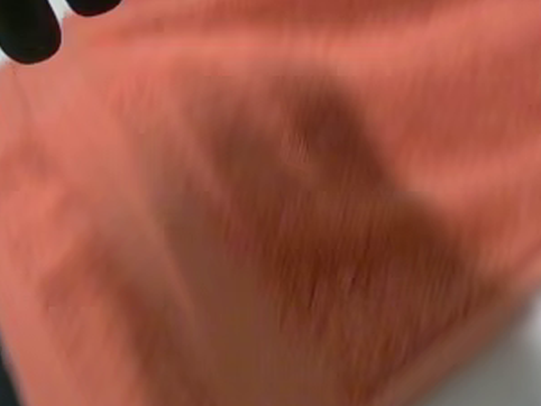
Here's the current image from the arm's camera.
Input: What's the camera's distance to the spot at (76, 304)? A rough figure will do.
Output: 0.23 meters
Input: Work out how far the spot at (40, 248) is from the camera's viewpoint. A rough figure will do.
Output: 0.25 meters
Input: camera to the spot at (65, 316) distance pls
A rough figure will do.
Output: 0.23 meters
Input: From this vantage point, how far off is the spot at (33, 349)? A rough figure will do.
Output: 0.23 meters
